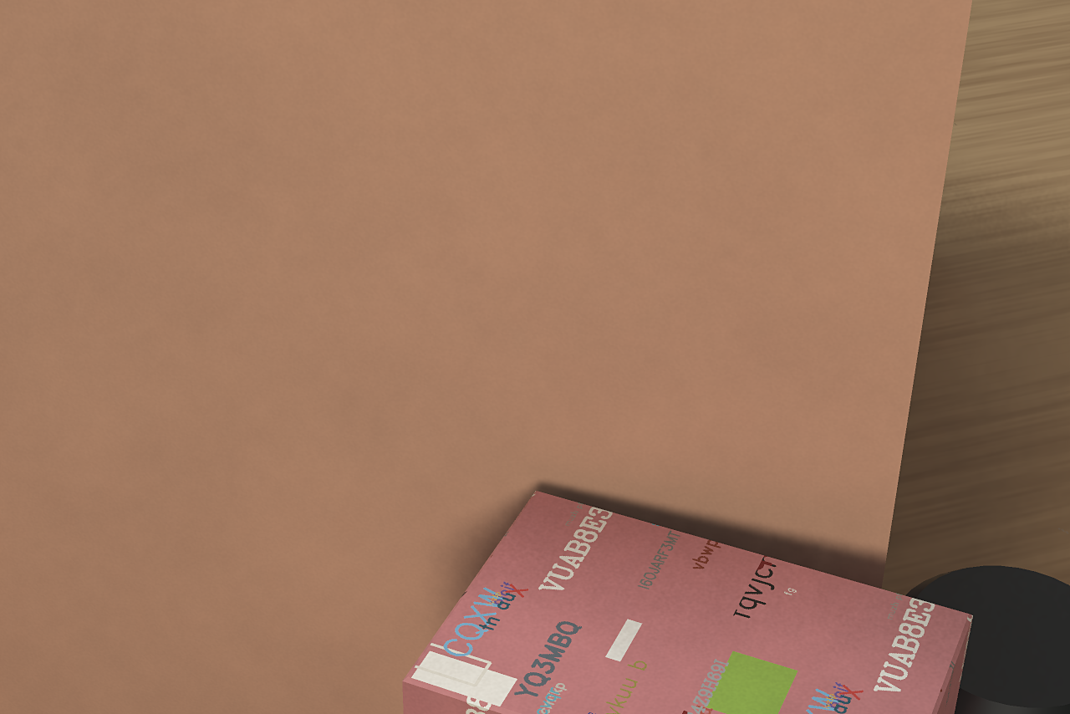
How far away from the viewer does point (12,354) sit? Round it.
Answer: 44 cm
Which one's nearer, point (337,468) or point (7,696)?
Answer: point (337,468)
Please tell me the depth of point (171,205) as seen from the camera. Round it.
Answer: 40 cm
